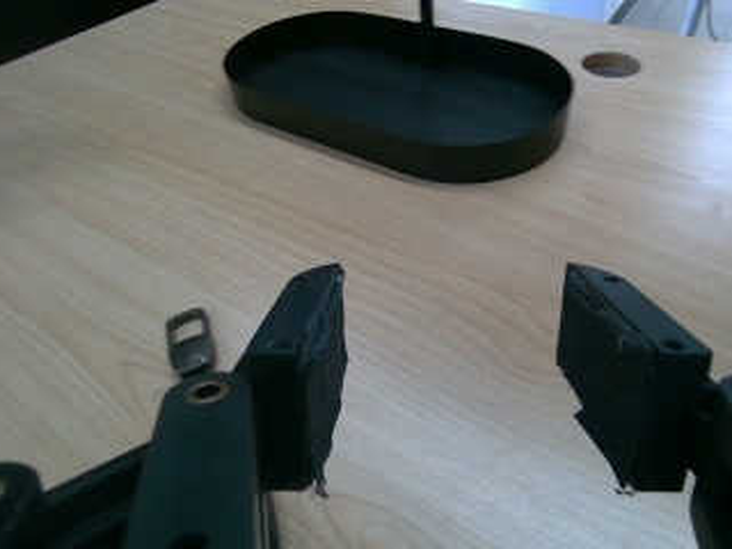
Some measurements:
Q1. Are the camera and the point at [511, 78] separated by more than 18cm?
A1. Yep.

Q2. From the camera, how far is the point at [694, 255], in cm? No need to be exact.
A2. 26cm.

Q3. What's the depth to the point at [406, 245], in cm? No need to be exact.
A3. 29cm.

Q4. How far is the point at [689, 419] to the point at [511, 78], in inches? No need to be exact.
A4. 15in.

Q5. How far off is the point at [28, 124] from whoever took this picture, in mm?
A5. 451mm.

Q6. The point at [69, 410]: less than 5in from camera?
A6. Nope.

